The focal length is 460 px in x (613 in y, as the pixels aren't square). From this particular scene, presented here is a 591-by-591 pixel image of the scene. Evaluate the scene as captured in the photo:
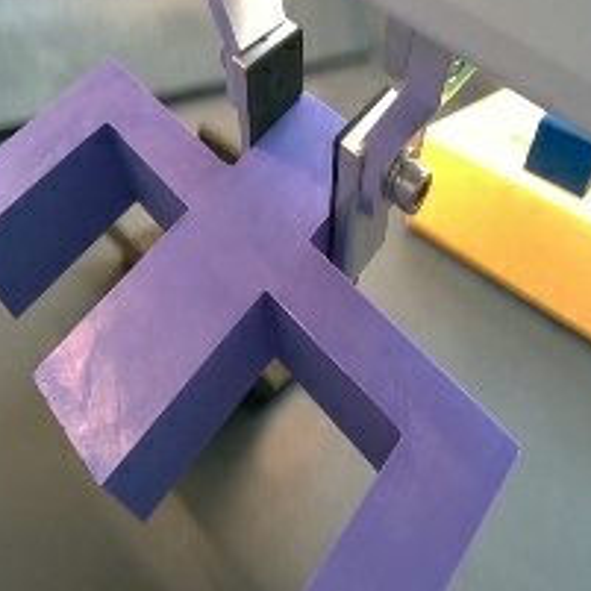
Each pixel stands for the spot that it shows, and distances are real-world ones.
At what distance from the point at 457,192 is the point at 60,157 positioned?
0.803 ft

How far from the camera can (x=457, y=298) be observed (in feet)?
0.956

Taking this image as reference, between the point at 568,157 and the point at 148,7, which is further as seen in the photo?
the point at 148,7

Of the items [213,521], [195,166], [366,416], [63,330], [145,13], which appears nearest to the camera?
[366,416]

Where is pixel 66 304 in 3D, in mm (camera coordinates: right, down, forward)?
(-117, 3, 230)

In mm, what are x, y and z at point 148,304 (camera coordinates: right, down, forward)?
(-40, 2, 124)

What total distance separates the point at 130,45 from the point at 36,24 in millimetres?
75

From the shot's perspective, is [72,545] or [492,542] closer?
[72,545]

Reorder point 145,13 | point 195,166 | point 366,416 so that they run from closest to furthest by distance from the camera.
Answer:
1. point 366,416
2. point 195,166
3. point 145,13

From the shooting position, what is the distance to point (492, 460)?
10.1cm

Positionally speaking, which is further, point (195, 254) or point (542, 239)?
point (542, 239)

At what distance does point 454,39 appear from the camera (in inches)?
2.84

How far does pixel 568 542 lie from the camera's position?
187 mm

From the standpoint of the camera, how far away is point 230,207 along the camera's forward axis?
0.454 ft

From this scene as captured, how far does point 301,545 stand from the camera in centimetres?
16.8

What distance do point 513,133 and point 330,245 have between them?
0.854 feet

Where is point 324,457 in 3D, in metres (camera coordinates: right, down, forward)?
(0.012, 0.052, 0.195)

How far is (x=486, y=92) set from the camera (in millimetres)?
562

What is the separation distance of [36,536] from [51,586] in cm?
1.6

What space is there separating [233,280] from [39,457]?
10.6cm

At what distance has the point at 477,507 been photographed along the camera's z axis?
9.8 cm

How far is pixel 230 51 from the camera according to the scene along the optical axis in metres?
0.138

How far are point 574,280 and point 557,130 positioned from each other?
0.068 m
